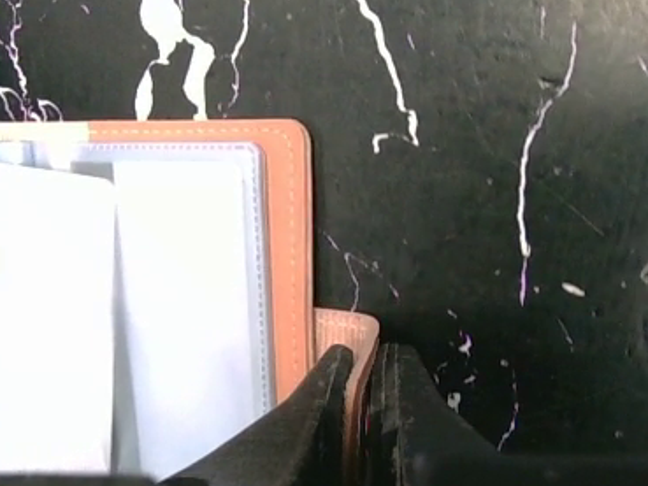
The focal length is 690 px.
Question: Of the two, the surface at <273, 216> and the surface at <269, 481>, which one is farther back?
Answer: the surface at <273, 216>

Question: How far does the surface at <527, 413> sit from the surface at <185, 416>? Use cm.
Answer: 8.1 cm

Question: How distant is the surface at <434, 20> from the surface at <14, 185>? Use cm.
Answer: 11.1 cm

